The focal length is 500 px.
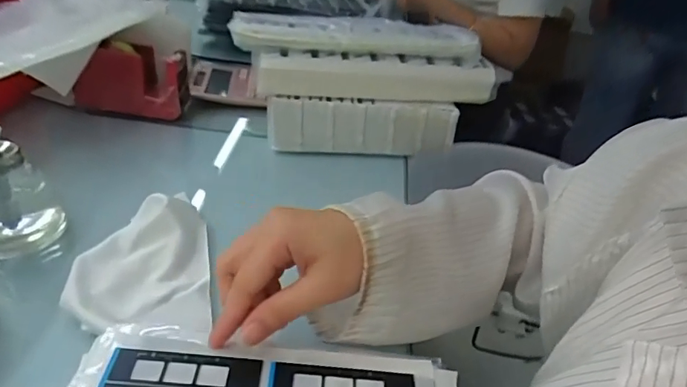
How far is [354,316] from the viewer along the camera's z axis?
319 millimetres

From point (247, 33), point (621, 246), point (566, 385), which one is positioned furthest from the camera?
point (247, 33)

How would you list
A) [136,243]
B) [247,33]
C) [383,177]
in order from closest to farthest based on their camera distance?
[136,243]
[247,33]
[383,177]

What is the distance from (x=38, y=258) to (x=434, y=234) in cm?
32.9

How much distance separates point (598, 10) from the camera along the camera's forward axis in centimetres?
134.6

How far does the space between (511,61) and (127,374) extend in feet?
3.274

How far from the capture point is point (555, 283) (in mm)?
345

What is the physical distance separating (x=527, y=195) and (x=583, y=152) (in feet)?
3.770

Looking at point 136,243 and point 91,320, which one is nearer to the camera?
point 91,320

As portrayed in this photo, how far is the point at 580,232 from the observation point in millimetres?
322

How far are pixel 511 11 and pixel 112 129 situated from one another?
0.785 meters

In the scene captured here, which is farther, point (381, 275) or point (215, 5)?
point (215, 5)

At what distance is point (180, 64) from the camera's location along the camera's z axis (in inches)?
23.92

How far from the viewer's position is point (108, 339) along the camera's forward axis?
0.311m

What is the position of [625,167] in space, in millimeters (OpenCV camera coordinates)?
(167, -15, 295)

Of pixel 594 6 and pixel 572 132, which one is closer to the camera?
pixel 594 6

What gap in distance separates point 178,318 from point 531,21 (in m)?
0.943

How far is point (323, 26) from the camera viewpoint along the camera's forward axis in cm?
55.8

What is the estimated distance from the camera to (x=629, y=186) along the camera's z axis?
28.5 cm

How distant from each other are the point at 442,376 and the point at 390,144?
1.068 ft

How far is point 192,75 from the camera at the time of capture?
2.368 feet

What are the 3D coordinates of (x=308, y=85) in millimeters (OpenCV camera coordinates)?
(-38, -120, 552)

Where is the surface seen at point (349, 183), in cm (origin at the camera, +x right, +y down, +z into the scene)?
(0.8, -1.3, 64.9)
